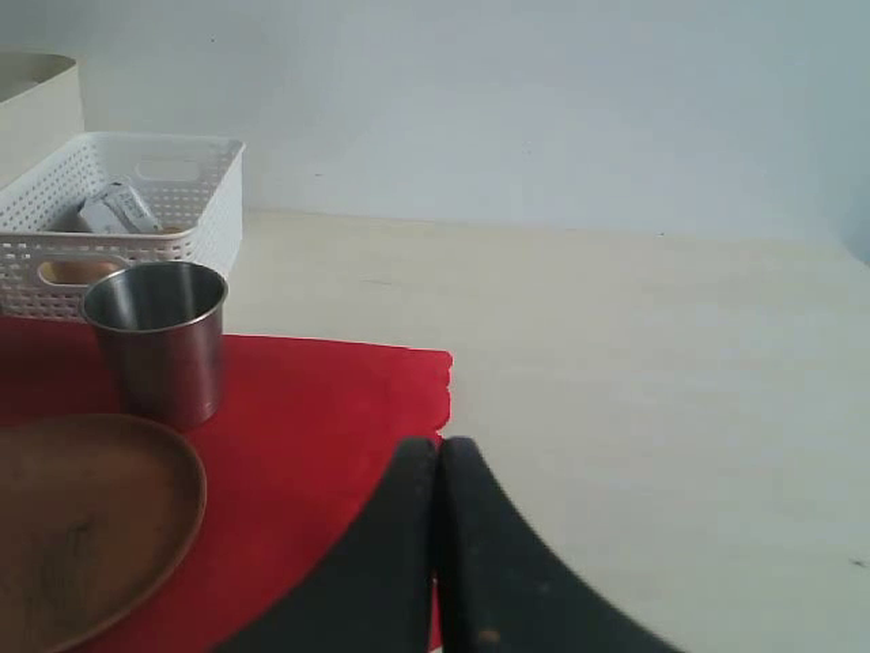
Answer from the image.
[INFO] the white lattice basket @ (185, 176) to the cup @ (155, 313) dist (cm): 24.9
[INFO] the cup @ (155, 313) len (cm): 9.3
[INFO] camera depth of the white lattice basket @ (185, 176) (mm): 626
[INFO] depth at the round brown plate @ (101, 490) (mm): 348
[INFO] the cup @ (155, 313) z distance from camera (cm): 41.8
